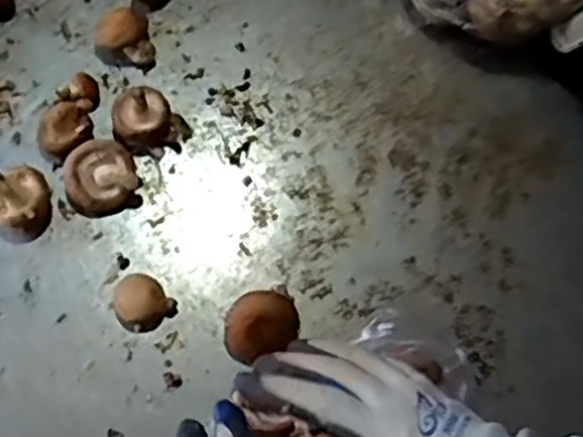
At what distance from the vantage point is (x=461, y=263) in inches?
22.31

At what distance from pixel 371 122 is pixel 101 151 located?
0.218 m

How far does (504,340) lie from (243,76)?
28.4 cm

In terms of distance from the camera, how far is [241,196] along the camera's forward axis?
56.1cm

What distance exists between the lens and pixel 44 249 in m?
0.528

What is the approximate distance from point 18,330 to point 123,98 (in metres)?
0.190

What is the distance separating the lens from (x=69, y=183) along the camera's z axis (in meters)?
0.525

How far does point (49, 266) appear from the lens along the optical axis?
52.4 cm

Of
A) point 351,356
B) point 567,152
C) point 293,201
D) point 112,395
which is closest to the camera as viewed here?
point 351,356

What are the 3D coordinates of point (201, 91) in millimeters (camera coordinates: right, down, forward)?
(-73, -103, 585)

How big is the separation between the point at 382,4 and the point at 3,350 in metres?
0.424

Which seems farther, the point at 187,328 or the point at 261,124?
the point at 261,124

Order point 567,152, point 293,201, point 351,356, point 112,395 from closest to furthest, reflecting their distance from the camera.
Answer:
point 351,356 < point 112,395 < point 293,201 < point 567,152

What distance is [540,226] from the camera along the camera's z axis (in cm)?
59.0

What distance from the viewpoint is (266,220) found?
55.7 cm

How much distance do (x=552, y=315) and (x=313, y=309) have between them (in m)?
0.179

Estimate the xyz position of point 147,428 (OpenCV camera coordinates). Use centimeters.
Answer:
(-10.0, 14.5, 49.7)

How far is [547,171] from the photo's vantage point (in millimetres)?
608

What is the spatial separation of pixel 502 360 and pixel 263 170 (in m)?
0.223

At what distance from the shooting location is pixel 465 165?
0.594 meters

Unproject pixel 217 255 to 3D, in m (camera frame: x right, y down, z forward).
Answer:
(-0.055, 0.027, 0.540)

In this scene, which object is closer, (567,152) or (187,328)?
(187,328)
